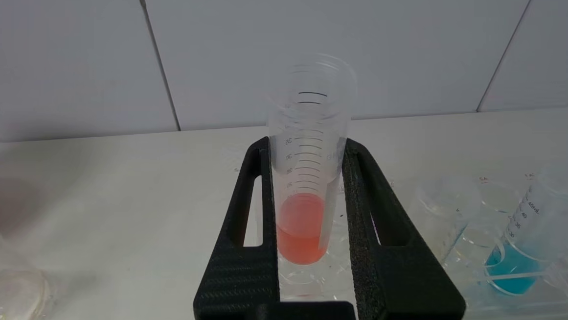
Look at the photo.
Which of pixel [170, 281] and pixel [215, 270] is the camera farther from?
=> It would be pixel [170, 281].
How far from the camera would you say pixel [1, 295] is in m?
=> Roughly 0.249m from the viewpoint.
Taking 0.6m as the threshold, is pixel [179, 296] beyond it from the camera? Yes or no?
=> No
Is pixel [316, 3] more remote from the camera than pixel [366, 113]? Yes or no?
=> No
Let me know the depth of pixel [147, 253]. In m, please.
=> 0.281m or so.
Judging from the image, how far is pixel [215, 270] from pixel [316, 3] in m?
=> Somewhere around 0.314m.
